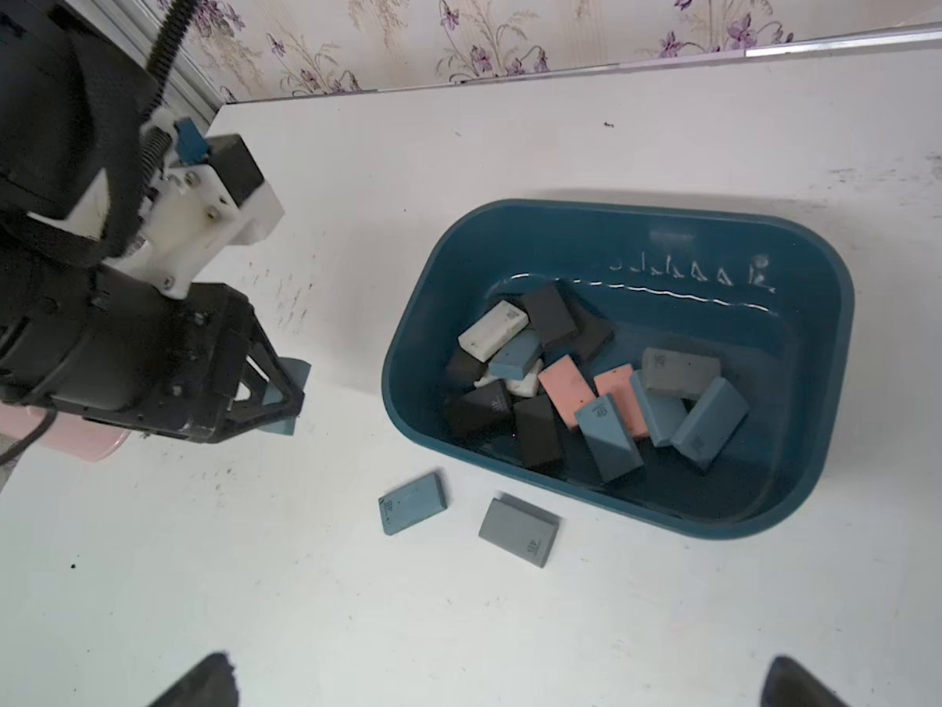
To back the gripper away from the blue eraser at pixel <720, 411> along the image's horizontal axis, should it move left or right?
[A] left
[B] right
A

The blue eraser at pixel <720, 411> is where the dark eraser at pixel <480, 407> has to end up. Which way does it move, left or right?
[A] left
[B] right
B

